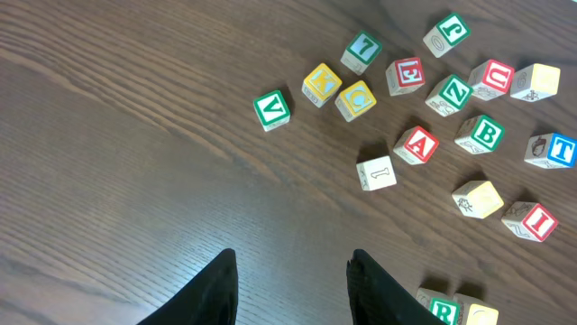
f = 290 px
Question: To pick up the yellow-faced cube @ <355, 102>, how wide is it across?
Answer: Approximately 36 mm.

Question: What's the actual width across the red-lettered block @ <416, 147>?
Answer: Approximately 34 mm.

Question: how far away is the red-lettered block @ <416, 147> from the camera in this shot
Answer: Approximately 304 mm.

